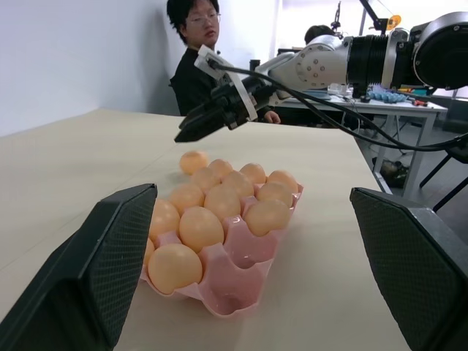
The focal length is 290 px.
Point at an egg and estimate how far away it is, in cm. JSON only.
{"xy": [174, 266], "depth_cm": 20.1}
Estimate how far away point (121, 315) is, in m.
0.07
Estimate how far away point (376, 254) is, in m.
0.09
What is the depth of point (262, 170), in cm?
36.2
